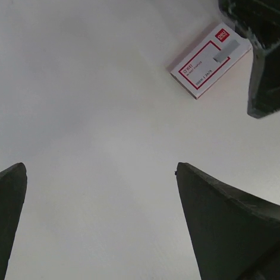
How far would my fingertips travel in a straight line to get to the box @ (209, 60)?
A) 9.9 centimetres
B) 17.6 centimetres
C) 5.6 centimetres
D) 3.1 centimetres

B

